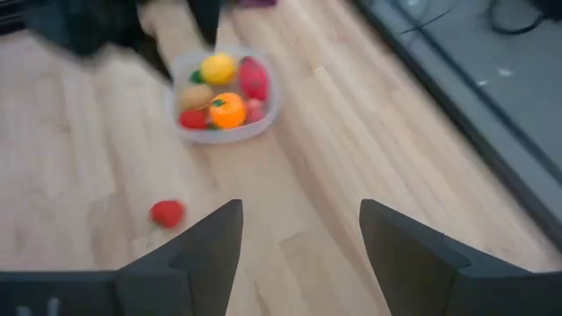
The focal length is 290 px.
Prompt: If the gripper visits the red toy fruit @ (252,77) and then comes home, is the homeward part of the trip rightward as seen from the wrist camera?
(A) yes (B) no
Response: A

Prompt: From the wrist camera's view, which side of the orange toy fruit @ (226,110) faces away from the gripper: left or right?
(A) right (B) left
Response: B

